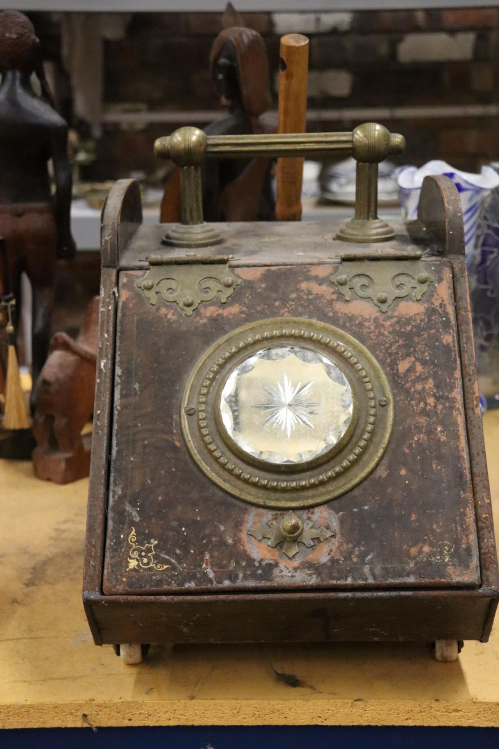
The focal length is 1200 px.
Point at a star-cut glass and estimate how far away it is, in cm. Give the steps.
Position in the image: (286, 403)
Edge pixels: (220, 410), (351, 399)
Size in pixels = √((351 − 220)² + (410 − 399)²) = 131 px
True size ≈ 10.3 cm
Distance = focal length × true size / size in pixels = 1200 × 10.3 / 131 = 94.4 cm
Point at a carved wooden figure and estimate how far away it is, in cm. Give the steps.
Position in the image: (241, 118)
Edge pixels: (223, 219), (246, 29)
Size in pixels = √((246 − 223)² + (219 − 29)²) = 191 px
True size ≈ 21.0 cm
Distance = focal length × true size / size in pixels = 1200 × 21.0 / 191 = 131.9 cm
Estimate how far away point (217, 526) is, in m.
0.91
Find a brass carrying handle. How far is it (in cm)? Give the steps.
Position in the image: (277, 147)
Edge pixels: (156, 153), (401, 151)
Size in pixels = √((401 − 156)² + (153 − 151)²) = 245 px
True size ≈ 21.2 cm
Distance = focal length × true size / size in pixels = 1200 × 21.2 / 245 = 103.8 cm
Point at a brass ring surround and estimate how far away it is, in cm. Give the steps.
Position in the image: (283, 476)
Edge pixels: (181, 419), (393, 415)
Size in pixels = √((393 − 181)² + (419 − 415)²) = 212 px
True size ≈ 16.5 cm
Distance = focal length × true size / size in pixels = 1200 × 16.5 / 212 = 93.4 cm
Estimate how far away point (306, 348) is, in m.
0.95
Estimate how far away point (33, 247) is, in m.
1.30
